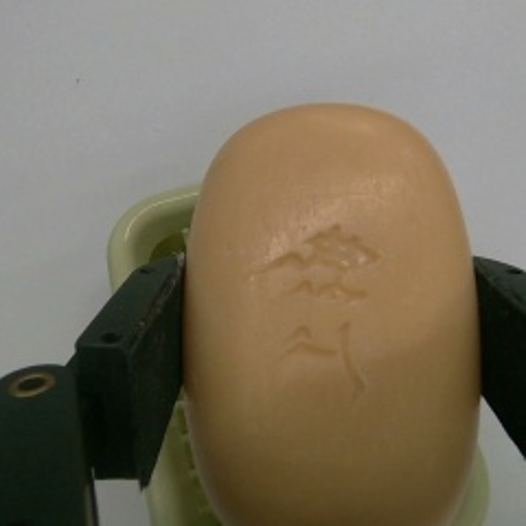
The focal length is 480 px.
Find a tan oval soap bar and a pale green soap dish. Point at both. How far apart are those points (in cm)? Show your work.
Tan oval soap bar: pixel (334, 345), depth ≈ 7.6 cm
Pale green soap dish: pixel (150, 233), depth ≈ 15.2 cm
Gap in the image plane ≈ 5.4 cm
Depth gap = 15.2 - 7.6 = 7.6 cm
Total distance = √(gap in the image plane² + depth gap²) = √(5.4² + 7.6²) = 9.3 cm
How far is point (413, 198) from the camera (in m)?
0.084
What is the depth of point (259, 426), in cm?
7.5
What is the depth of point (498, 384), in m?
0.083
